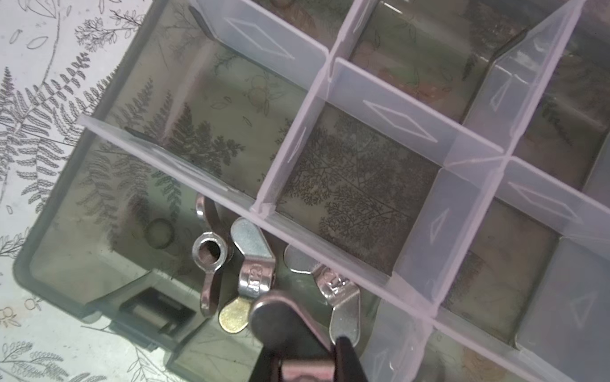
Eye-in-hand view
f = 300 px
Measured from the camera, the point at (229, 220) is 15.5 centimetres away.
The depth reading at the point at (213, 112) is 16.8 centimetres.
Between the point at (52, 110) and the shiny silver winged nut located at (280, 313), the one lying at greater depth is the point at (52, 110).
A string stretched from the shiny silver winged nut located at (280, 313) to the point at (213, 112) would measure 11.6 centimetres.
